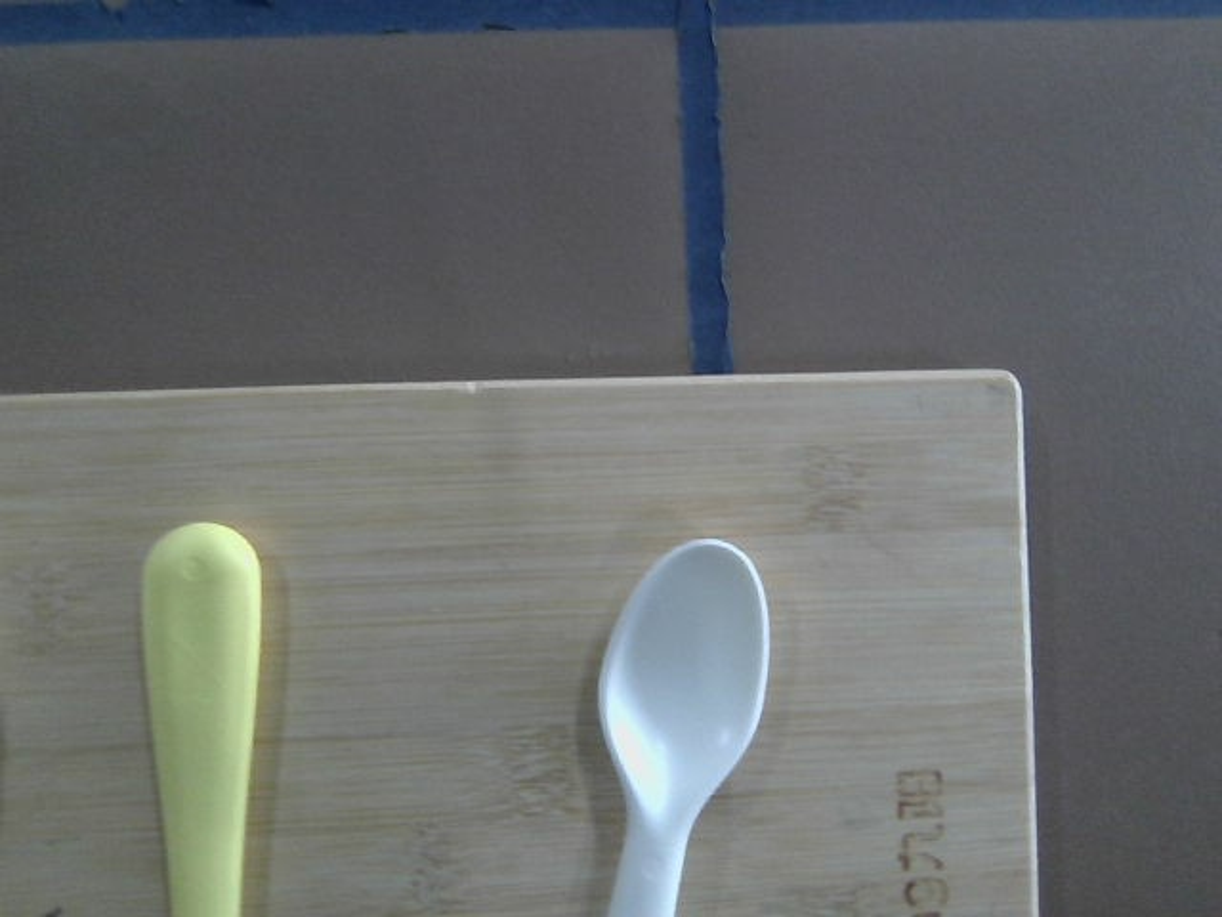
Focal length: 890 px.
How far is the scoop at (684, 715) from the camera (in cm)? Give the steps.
Real size: about 6.4 cm
Opposite edges: (684, 545), (684, 856)
Size in pixels = 856 - 545 = 311 px
Distance = focal length * real size / size in pixels = 890 * 6.4 / 311 = 18.3 cm
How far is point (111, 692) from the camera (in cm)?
18.0
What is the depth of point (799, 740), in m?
0.188
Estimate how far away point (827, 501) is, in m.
0.191
